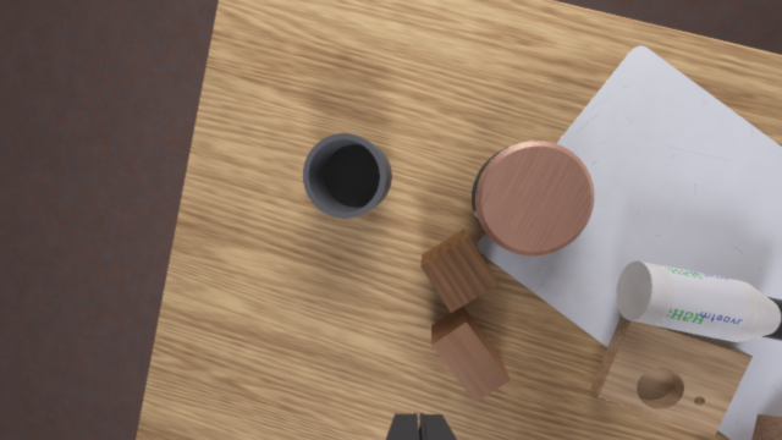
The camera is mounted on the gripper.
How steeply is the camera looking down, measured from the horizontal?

81 deg

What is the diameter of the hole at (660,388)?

3.6 cm

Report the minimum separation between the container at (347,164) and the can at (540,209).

6.6 cm

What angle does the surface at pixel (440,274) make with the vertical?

90 deg

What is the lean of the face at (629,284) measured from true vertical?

0 deg

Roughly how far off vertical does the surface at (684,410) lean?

90 deg

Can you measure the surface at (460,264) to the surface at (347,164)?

12.3 cm

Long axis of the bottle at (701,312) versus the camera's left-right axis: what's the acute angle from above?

10 deg

